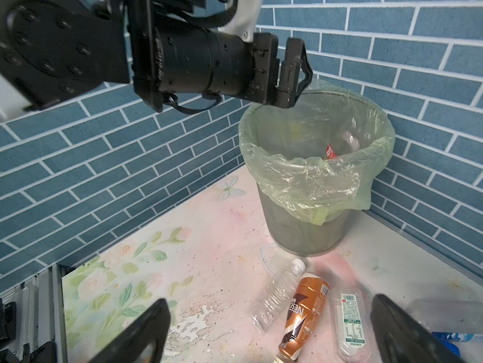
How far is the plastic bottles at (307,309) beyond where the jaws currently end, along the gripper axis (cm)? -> 18.0 cm
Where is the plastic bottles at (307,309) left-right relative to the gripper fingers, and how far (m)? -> 0.075 m right
